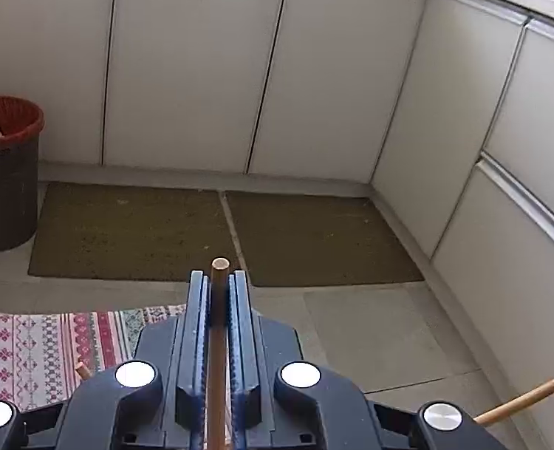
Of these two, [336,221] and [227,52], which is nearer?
[227,52]

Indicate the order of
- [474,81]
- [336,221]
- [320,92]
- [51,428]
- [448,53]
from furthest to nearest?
[336,221] > [320,92] > [448,53] > [474,81] > [51,428]

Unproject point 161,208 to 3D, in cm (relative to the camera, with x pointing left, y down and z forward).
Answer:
(30.8, -4.2, 119.4)

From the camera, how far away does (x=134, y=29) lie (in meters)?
0.95

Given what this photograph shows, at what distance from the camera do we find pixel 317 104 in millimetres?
1206

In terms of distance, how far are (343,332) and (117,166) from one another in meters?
0.72

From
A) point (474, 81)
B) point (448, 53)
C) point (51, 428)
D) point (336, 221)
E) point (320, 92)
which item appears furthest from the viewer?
point (336, 221)

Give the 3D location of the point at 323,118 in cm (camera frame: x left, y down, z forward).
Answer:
(-13.3, -29.1, 123.7)

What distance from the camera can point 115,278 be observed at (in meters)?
0.96

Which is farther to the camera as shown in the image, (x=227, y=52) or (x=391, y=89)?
(x=391, y=89)

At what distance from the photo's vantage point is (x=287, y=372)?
86 millimetres

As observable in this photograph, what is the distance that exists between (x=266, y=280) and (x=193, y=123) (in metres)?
0.44

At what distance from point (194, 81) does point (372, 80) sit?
0.49m

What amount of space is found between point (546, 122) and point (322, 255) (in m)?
0.66

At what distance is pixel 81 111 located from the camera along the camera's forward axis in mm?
1042

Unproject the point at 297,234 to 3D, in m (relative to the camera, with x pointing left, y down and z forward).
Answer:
(-0.056, 0.027, 1.254)

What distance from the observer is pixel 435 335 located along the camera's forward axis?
104.2 centimetres

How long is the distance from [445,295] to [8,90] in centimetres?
121.8

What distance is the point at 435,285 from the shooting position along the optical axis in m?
1.15

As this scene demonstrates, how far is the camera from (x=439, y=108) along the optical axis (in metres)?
1.08

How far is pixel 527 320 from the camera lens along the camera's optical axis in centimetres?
81.1

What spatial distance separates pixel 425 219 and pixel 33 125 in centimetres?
96.3

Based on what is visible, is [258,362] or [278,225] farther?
[278,225]
